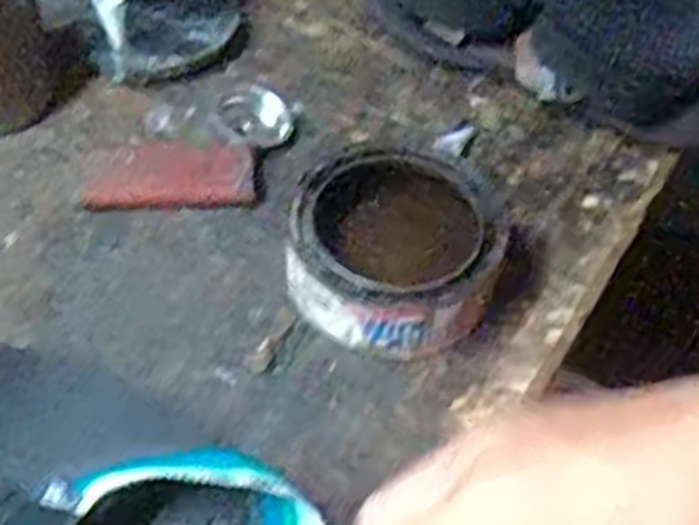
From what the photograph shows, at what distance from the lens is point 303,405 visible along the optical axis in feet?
1.520

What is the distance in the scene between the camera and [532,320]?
0.497 m

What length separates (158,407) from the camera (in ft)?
1.502

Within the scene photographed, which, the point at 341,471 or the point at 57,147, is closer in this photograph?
the point at 341,471

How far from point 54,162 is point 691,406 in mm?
378

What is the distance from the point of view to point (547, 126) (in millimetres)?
587

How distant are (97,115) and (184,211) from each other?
9.0 centimetres

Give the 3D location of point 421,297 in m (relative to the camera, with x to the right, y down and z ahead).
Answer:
(0.033, 0.016, 0.456)

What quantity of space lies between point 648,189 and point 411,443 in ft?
0.703

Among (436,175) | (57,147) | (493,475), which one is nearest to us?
(493,475)

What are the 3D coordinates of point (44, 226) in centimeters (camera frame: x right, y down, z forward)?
(-16.3, -1.9, 52.2)

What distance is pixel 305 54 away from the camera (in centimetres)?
61.1

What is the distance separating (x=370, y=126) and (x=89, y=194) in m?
0.166

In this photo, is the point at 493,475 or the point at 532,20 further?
the point at 532,20

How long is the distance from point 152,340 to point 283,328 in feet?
0.211

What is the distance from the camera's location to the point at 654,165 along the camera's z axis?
566mm

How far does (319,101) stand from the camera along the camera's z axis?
0.587 metres

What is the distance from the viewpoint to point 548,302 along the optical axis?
50.4cm

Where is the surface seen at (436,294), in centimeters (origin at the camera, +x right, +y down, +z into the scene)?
(4.0, 1.5, 45.6)

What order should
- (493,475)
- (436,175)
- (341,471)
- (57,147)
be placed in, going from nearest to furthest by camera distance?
(493,475), (341,471), (436,175), (57,147)

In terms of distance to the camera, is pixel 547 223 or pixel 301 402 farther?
pixel 547 223

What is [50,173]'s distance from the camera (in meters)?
0.544

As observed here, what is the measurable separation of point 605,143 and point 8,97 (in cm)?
34.3
